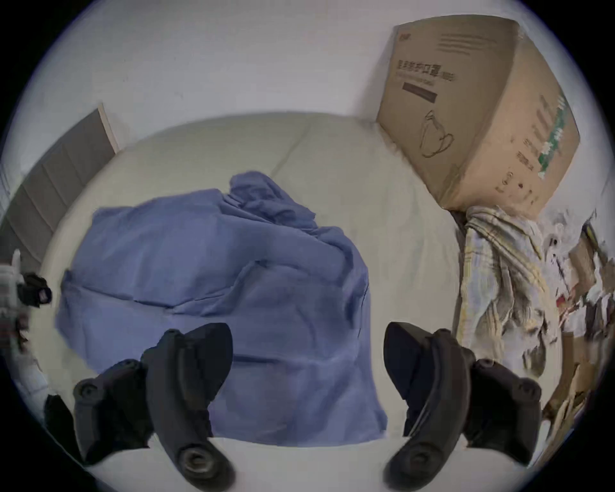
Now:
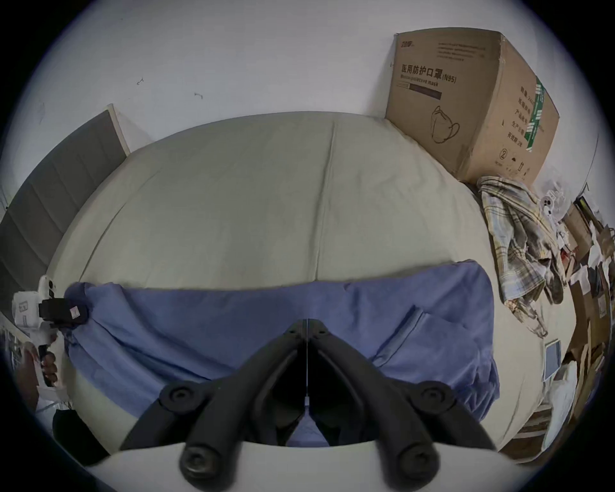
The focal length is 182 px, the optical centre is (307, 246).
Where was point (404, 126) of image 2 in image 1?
[393, 132]
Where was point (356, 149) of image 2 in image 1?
[314, 164]
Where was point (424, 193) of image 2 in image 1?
[380, 228]
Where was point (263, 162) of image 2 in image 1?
[206, 184]
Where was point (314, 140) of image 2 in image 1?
[271, 152]
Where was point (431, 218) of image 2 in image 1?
[375, 268]
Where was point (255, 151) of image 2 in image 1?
[206, 168]
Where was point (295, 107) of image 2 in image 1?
[277, 107]
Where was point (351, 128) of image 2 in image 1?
[325, 135]
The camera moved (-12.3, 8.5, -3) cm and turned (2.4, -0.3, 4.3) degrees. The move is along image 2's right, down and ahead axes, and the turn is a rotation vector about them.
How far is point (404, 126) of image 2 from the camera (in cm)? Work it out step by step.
Same point in image 1: (393, 132)
Lens distortion: too large to triangulate
Depth by eye ≈ 61.3 cm
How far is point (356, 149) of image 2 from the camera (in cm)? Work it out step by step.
Same point in image 1: (314, 164)
Lens distortion: too large to triangulate
Depth by eye ≈ 42.8 cm
